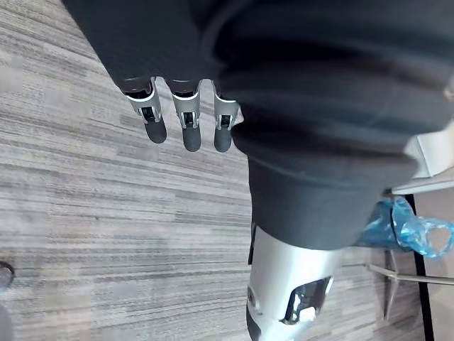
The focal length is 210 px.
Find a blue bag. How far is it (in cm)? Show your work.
Pixel: (408, 227)
Edges: (403, 250), (410, 206)
Size in pixels = √((410 − 403)² + (250 − 206)²) = 45 px
True size ≈ 19.1 cm
Distance from the camera = focal length × true size ÷ size in pixels = 210 × 19.1 ÷ 45 = 89.1 cm
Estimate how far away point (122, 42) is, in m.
0.076
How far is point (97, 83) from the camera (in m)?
0.543
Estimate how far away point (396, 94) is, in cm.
5.1
